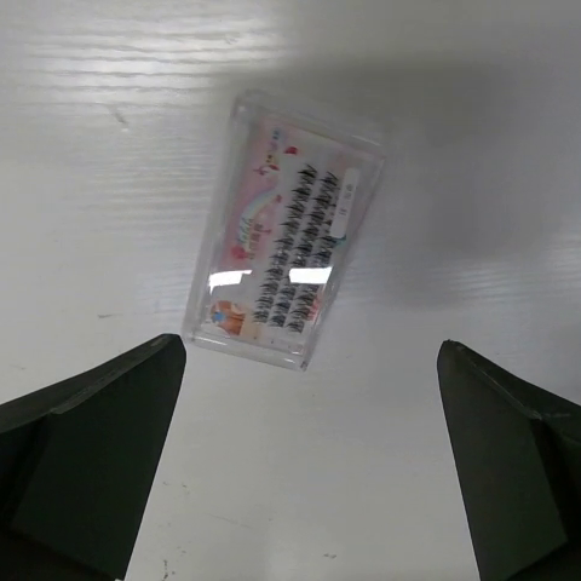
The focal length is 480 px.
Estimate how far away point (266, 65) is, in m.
0.179
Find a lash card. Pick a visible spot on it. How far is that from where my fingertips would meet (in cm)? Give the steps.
Where the fingertips would meet: pixel (307, 348), depth ≈ 14.9 cm
Lash card: pixel (304, 166), depth ≈ 19.9 cm
Forward = object depth − fingertip depth = 19.9 − 14.9 = 5.0 cm
Right of the fingertips ≈ -0.3 cm
Down from the fingertips ≈ -7.0 cm
Distance = √(forward² + right² + down²) = √(5.0² + (-0.3)² + (-7.0)²) = 8.6 cm
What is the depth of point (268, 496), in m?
0.304
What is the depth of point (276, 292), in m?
0.229
